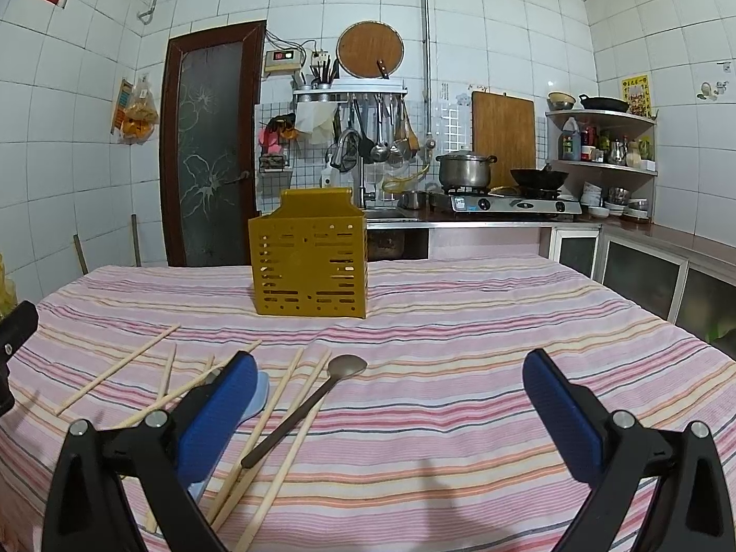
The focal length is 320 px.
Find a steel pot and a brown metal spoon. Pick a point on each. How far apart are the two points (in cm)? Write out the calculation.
Steel pot: at (466, 170), depth ~ 135.4 cm
Brown metal spoon: at (303, 410), depth ~ 22.7 cm
Offset in the image plane ~ 64.6 cm
Depth offset = 135.4 - 22.7 = 112.7 cm
Straight-line distance = sqrt(offset in the image plane**2 + depth offset**2) = sqrt(64.6**2 + 112.7**2) = 129.9 cm
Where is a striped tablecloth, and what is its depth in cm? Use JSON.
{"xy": [491, 332], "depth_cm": 35.3}
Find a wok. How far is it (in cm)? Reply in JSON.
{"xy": [538, 177], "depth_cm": 142.1}
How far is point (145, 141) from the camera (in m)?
1.423
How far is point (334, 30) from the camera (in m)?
1.450
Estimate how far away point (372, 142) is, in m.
1.509
